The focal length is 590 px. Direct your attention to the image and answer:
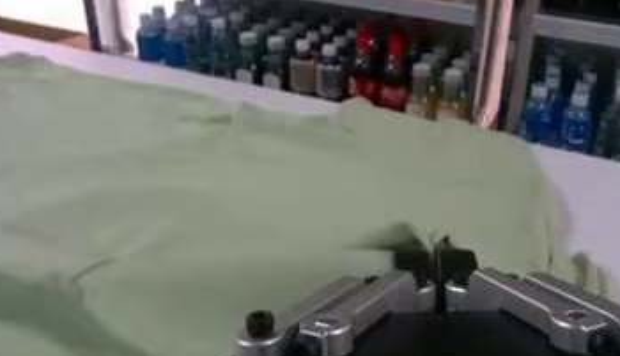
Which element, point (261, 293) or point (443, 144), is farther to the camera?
point (443, 144)

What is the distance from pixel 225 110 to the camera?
508mm

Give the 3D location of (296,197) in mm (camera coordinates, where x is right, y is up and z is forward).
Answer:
(-7, -12, 400)

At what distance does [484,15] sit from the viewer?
3.338ft

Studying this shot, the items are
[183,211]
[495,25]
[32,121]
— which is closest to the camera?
[183,211]

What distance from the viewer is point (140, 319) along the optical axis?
0.306 meters

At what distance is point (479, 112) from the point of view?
1.117 m

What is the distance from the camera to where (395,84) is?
1259 mm

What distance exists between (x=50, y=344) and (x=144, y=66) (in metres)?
0.372

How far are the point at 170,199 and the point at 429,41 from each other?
1060 millimetres

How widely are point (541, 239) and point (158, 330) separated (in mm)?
217

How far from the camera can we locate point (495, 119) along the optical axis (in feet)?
3.690

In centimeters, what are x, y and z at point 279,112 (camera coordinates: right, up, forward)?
(-2.4, 5.6, 50.6)

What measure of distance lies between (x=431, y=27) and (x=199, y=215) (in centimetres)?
110.2

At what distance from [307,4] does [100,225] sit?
125.6 cm

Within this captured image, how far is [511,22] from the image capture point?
1053mm

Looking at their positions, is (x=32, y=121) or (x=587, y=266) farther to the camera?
(x=32, y=121)

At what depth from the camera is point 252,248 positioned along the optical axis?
34.6 cm

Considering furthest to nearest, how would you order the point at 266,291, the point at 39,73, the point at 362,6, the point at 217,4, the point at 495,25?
the point at 217,4
the point at 362,6
the point at 495,25
the point at 39,73
the point at 266,291

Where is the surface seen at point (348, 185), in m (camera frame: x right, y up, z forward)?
(0.028, -0.004, 0.412)

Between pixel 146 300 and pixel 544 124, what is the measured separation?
39.67 inches

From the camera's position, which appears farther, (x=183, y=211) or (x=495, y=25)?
(x=495, y=25)

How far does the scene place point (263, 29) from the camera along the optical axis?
1448mm
